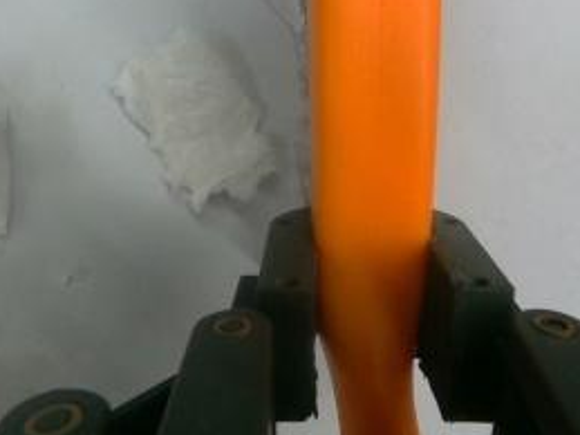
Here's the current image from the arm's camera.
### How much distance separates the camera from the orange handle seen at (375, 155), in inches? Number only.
3.3

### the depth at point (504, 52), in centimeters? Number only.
17.7

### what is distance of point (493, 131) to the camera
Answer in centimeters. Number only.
17.7

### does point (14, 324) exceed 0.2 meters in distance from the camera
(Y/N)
N

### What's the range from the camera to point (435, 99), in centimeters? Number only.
8.4

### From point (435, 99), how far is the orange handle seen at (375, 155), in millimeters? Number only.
15

